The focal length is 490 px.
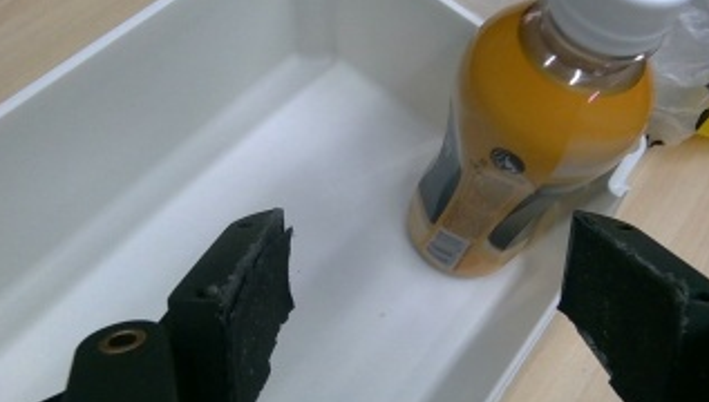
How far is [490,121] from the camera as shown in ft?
0.456

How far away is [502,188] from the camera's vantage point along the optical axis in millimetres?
160

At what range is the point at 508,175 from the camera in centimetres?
14.9

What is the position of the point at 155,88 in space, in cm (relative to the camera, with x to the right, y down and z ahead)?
(-9.1, -5.2, 23.0)

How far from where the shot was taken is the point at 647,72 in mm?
131

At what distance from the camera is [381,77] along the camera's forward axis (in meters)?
0.281

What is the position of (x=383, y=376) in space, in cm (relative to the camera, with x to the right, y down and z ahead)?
(1.4, 8.2, 22.5)

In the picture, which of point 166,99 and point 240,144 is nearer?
point 166,99

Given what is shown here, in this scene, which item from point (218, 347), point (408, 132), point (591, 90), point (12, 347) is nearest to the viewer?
point (218, 347)

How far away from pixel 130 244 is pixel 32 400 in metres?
0.078

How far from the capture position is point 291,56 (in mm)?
293

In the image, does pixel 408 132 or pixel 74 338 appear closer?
pixel 74 338

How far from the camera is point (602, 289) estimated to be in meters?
0.085

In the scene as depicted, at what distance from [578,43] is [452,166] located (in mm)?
71

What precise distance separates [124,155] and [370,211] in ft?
0.403

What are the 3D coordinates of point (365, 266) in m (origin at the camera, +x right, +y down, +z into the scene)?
(0.006, 0.033, 0.246)

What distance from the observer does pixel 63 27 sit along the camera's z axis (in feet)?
0.996

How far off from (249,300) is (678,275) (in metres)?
0.066

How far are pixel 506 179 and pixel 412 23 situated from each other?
117 mm

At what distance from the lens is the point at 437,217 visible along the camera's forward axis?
0.690ft

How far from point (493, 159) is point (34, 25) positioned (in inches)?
11.62

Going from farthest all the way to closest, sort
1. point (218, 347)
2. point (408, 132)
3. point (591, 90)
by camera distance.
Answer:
point (408, 132), point (591, 90), point (218, 347)

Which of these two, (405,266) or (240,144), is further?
(240,144)
